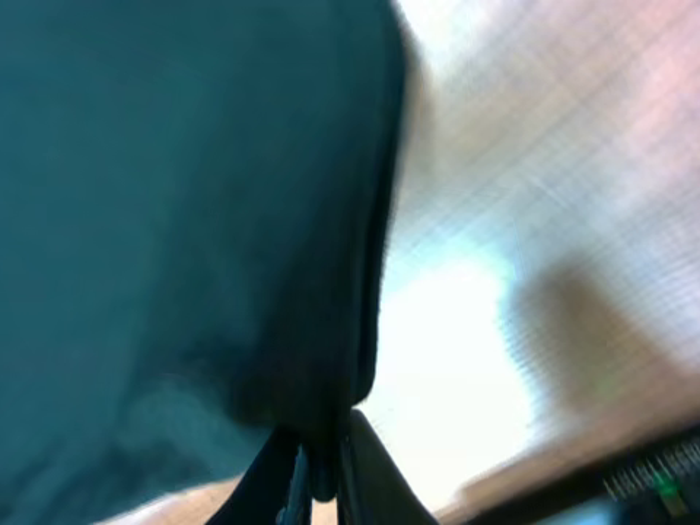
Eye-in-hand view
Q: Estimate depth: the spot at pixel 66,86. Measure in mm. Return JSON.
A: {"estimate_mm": 194}
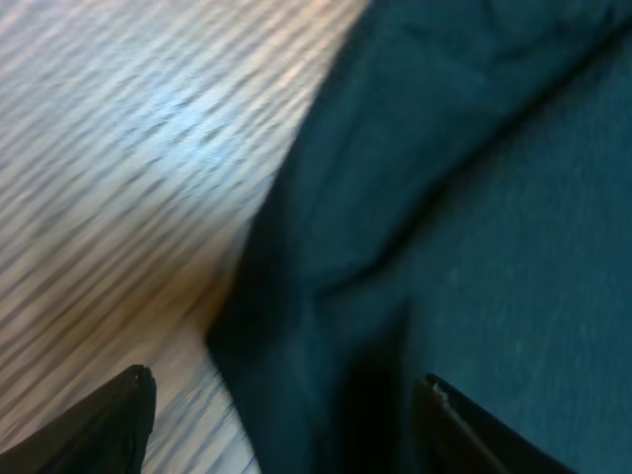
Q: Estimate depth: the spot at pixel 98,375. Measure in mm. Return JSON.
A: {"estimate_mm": 117}
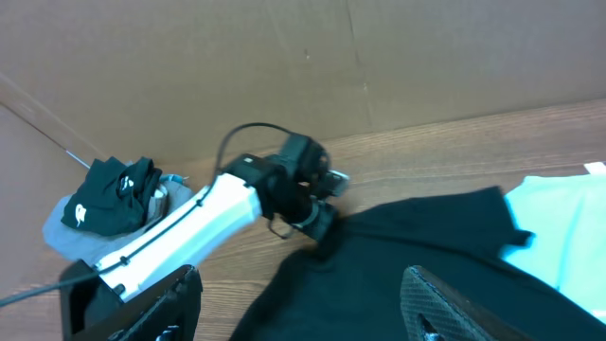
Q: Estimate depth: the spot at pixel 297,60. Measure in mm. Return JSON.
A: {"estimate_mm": 640}
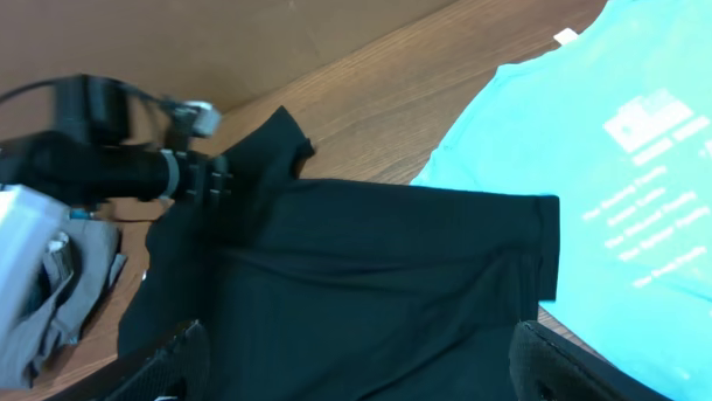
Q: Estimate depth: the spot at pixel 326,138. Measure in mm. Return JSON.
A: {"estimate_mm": 624}
